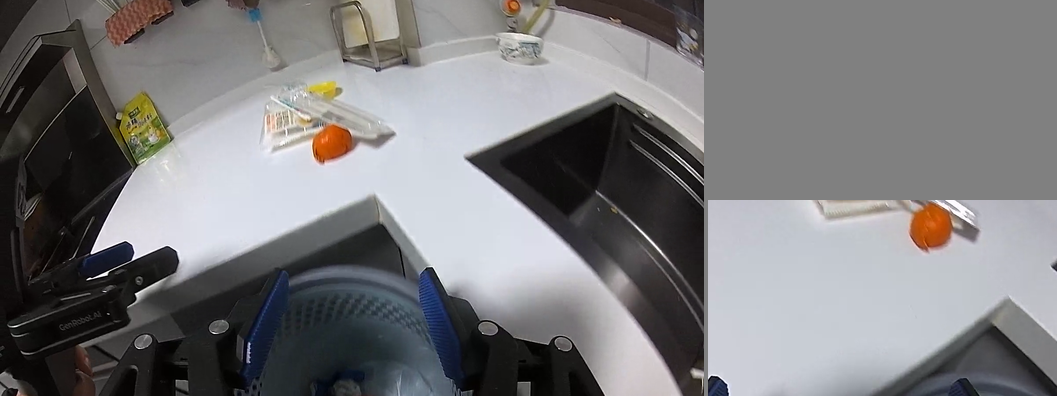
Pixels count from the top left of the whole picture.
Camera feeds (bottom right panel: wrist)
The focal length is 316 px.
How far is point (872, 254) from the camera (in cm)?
26.7
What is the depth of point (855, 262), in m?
0.258
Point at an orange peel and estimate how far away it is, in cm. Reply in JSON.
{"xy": [930, 227], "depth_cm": 26.8}
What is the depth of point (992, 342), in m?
0.292
